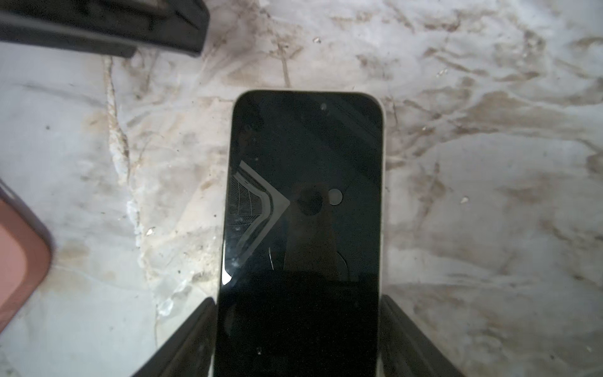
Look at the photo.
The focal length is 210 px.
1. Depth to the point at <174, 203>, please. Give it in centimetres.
About 10.8 centimetres.
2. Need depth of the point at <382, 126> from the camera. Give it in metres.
It's about 0.101 metres away.
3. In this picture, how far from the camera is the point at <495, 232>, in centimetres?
The camera is 9.7 centimetres from the point at <495, 232>.
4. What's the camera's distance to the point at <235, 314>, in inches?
3.9 inches from the camera.
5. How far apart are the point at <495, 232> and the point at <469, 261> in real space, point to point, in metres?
0.017 metres
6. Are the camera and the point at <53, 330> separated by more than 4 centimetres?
Yes
